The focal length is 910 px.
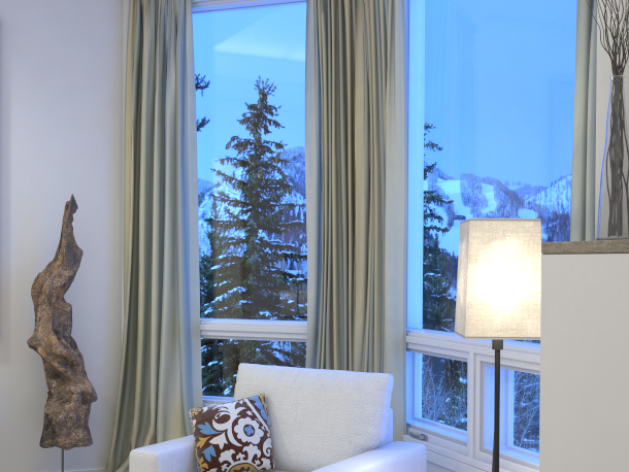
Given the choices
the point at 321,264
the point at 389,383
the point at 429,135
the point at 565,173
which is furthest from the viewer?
the point at 321,264

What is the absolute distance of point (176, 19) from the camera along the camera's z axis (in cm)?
423

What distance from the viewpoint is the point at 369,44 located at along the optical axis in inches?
151

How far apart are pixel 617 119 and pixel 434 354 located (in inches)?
66.6

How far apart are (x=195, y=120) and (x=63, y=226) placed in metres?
0.78

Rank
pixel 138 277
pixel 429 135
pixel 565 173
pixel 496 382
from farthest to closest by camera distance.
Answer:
pixel 138 277 → pixel 429 135 → pixel 565 173 → pixel 496 382

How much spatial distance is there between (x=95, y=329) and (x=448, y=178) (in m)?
1.86

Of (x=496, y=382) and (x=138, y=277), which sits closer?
(x=496, y=382)

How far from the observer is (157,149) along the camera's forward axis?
4.22 metres

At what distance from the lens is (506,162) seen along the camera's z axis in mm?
3182

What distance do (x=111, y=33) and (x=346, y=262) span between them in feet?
5.27

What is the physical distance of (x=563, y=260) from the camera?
2.03 meters

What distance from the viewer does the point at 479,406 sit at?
318 centimetres

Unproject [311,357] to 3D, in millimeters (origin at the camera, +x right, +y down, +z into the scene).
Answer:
(-12, 531, 3977)

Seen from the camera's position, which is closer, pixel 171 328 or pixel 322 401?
pixel 322 401

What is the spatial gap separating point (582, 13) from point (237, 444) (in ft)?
5.76

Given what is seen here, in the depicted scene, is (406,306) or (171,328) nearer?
(406,306)

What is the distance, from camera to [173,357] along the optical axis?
4205 mm

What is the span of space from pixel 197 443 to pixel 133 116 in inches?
69.9

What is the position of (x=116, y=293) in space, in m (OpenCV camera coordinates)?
(-0.95, 0.27, 4.35)

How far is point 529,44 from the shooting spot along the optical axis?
10.1 feet

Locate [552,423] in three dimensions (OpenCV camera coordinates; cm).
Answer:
(53, 42, 205)

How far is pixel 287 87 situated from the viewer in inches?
165
